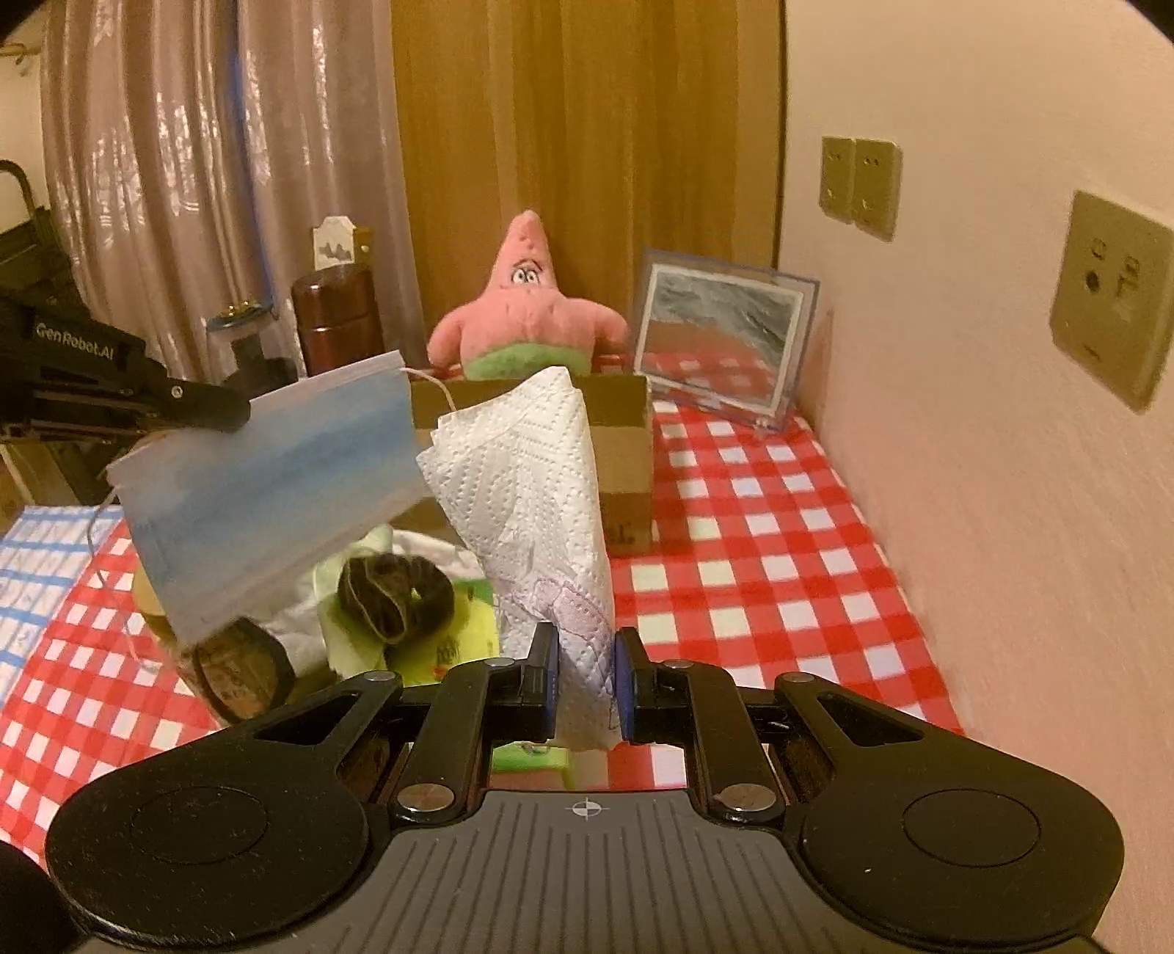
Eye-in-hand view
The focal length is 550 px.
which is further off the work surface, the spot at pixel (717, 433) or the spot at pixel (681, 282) the spot at pixel (681, 282)
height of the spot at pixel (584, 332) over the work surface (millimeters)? ~85 millimeters
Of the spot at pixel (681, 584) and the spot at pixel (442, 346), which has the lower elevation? the spot at pixel (681, 584)
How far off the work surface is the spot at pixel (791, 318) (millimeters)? ~130 millimeters
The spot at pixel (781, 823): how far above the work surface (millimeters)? ~253 millimeters
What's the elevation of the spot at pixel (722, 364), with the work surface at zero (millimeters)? ~62 millimeters
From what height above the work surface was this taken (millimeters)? ~315 millimeters
